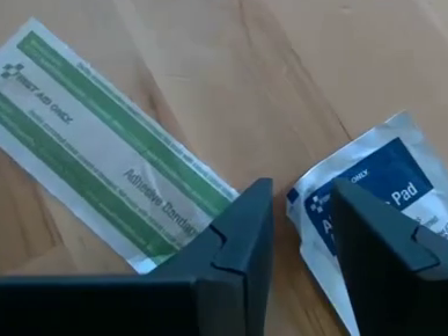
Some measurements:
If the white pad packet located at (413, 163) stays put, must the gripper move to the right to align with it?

yes

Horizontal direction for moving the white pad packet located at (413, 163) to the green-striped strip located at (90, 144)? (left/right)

left

